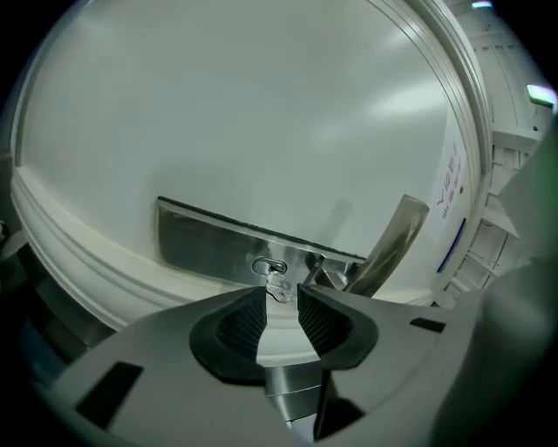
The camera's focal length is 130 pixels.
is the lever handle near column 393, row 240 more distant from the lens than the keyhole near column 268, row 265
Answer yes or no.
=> No.
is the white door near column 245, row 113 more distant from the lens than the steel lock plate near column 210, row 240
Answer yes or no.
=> No.
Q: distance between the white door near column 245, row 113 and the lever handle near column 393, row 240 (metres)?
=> About 0.155 m.
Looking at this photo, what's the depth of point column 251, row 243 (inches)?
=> About 4.7 in.
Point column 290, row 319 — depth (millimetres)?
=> About 148 mm.
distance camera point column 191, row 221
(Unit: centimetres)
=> About 10.0 cm.
